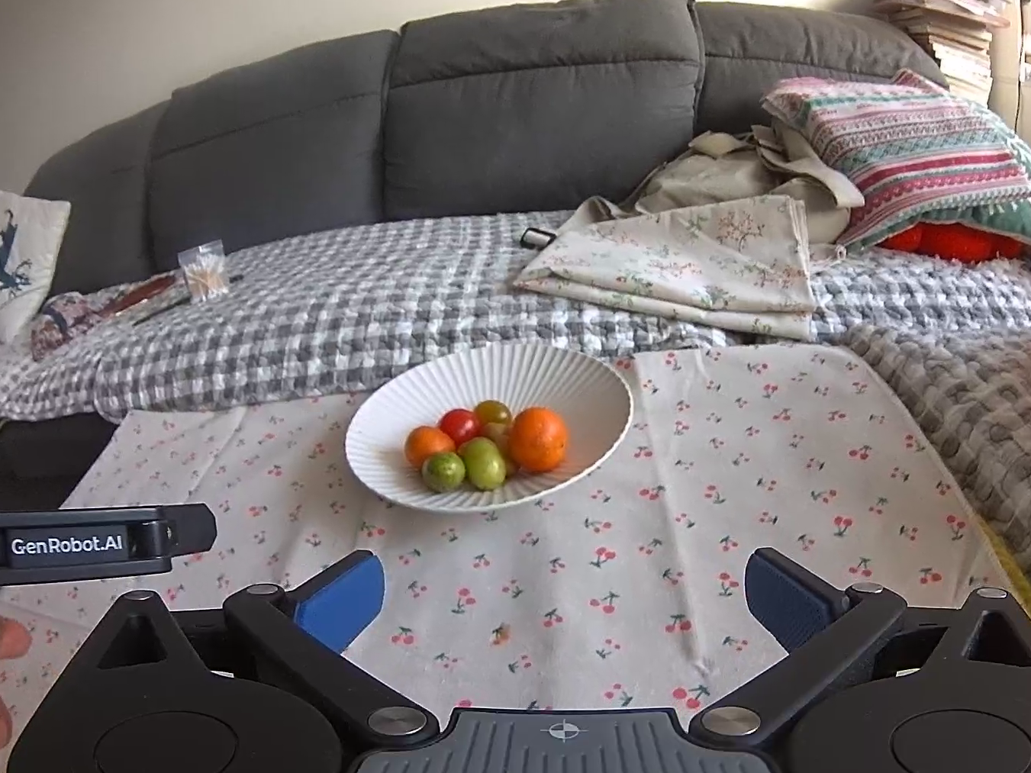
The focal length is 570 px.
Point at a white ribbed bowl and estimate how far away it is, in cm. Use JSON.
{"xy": [524, 374], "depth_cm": 49.2}
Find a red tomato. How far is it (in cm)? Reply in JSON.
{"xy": [460, 425], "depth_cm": 42.2}
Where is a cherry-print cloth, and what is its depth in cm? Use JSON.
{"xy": [596, 594], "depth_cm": 31.8}
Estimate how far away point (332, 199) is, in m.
0.960
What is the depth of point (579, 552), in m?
0.348
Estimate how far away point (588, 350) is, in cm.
52.7
